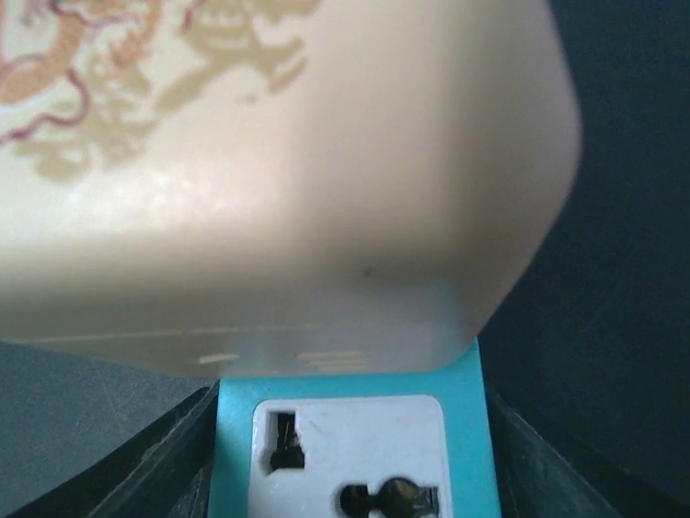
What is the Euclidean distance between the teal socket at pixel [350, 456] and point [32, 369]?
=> 10.2 cm
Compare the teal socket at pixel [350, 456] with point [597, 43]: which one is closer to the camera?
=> the teal socket at pixel [350, 456]
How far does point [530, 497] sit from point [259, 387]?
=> 5.2 cm
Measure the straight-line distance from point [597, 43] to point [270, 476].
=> 15.9 cm
